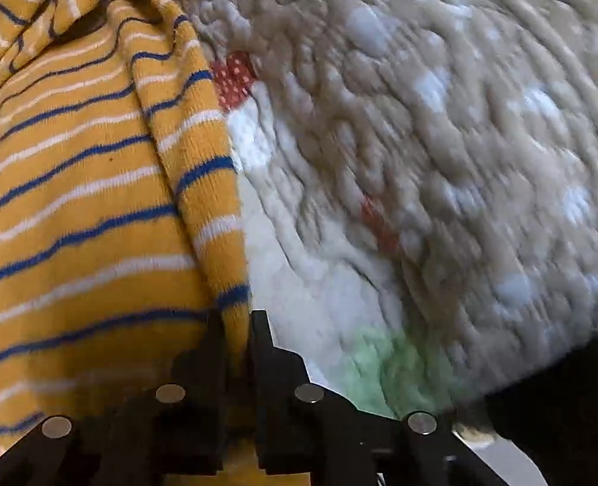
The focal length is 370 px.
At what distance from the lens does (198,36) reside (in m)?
0.176

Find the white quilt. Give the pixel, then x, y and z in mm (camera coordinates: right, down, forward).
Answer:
(477, 82), at (57, -47, 95)

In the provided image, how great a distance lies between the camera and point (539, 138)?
0.091 metres

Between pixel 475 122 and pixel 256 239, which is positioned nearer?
pixel 475 122

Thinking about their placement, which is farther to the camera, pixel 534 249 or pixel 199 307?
pixel 199 307

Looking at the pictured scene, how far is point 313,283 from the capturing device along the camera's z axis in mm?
169

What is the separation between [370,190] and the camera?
0.139 metres

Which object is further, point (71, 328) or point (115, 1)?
point (115, 1)

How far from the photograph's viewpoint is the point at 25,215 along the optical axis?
15.8cm

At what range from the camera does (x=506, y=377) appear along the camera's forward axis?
5.62 inches

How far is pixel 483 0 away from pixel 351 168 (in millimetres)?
81

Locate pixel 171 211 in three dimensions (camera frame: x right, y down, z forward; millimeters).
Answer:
(-56, -14, 156)

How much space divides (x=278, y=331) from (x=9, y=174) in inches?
6.94

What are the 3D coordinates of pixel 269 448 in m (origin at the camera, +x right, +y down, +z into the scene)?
(-0.005, 0.044, 0.069)

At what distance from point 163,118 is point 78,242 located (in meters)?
0.073

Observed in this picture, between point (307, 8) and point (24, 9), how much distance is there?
0.811 ft

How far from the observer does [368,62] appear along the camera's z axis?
0.375 feet

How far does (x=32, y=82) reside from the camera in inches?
7.34
